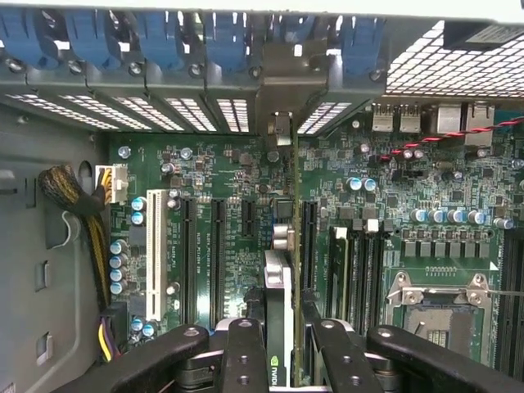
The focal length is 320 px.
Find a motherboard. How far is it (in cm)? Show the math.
Pixel: (403, 227)
Endpoints: (110, 222), (504, 242)
Size in the image = √((504 − 110)² + (242 − 222)²) = 395 px
True size ≈ 27.8 cm
Depth = focal length × true size / size in the image = 320 × 27.8 / 395 = 22.5 cm
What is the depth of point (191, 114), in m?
0.15
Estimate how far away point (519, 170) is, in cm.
22.5
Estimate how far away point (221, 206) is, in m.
0.22
